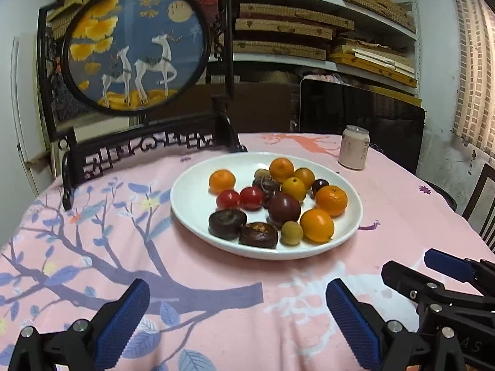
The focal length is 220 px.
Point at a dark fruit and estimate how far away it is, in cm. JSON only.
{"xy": [225, 223], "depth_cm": 23.0}
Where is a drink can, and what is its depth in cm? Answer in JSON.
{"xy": [354, 148], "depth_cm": 40.6}
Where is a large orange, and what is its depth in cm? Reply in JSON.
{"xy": [330, 199], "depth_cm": 26.3}
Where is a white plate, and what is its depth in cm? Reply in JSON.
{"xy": [194, 204], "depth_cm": 28.9}
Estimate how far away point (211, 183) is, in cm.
31.2
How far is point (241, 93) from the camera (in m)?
1.024
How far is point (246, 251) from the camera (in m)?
0.193
